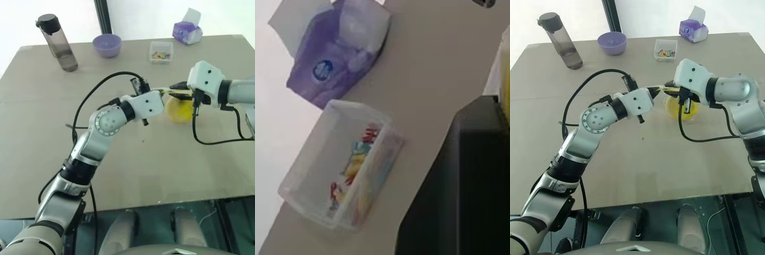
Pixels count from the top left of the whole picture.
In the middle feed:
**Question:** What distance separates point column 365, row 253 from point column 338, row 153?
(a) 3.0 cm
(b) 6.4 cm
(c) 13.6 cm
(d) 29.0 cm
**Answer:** (c) 13.6 cm

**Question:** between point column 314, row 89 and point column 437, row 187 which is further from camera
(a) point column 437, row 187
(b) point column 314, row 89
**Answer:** (b) point column 314, row 89

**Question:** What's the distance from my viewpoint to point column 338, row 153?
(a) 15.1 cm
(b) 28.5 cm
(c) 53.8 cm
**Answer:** (c) 53.8 cm

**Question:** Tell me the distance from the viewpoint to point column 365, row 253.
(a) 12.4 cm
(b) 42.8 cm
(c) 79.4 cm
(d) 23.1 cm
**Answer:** (b) 42.8 cm

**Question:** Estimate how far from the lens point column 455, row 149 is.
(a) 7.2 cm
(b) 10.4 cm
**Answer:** (a) 7.2 cm

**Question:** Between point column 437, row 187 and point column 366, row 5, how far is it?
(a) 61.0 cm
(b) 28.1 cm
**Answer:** (a) 61.0 cm

